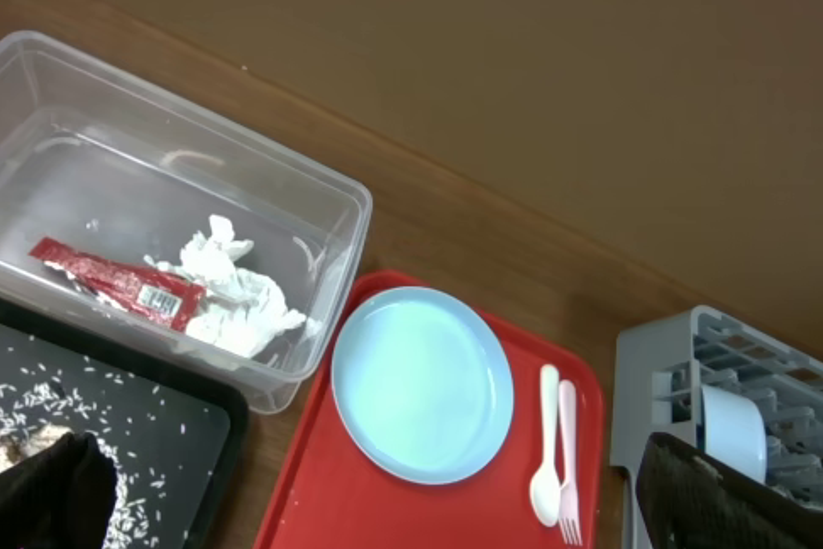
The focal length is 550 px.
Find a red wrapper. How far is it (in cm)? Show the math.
Location: (151, 292)
Endpoints: (38, 244), (193, 311)
Span in pixels = sqrt((193 - 38)**2 + (311 - 244)**2) = 169 px
Actual span ~ 13.5 cm
Depth = focal length * actual span / span in pixels = 550 * 13.5 / 169 = 43.9 cm
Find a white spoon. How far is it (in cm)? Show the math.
Location: (542, 483)
Endpoints: (545, 365), (545, 526)
Span in pixels = 526 - 365 = 161 px
Actual span ~ 15.5 cm
Depth = focal length * actual span / span in pixels = 550 * 15.5 / 161 = 53.0 cm
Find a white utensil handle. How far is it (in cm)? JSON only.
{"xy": [566, 383], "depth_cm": 58.0}
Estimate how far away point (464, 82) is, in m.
0.560
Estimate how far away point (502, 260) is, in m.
0.631
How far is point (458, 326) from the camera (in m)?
0.563
